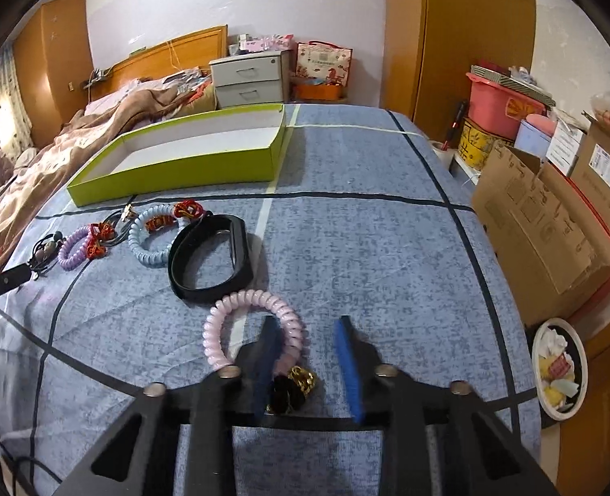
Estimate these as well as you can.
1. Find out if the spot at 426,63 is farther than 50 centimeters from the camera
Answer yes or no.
Yes
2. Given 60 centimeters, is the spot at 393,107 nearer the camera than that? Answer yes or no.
No
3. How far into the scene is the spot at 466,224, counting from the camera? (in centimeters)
17.5 centimeters
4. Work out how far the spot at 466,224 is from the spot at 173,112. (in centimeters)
121.1 centimeters
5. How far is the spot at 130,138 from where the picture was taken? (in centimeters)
30.3 centimeters
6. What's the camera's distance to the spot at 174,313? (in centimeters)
12.9 centimeters
